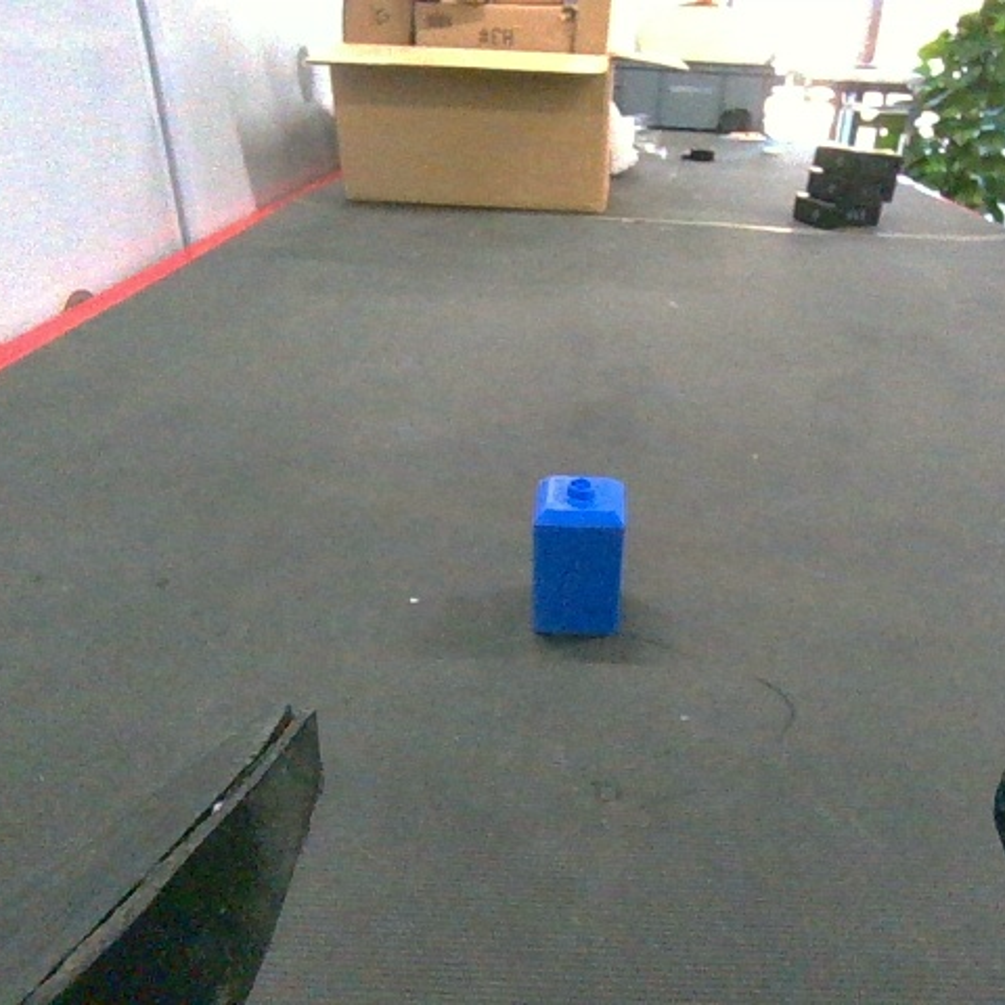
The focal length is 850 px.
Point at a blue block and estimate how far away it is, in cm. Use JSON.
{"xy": [581, 511], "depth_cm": 42.1}
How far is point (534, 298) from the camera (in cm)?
102.1
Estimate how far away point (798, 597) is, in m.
0.491
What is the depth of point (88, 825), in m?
0.324
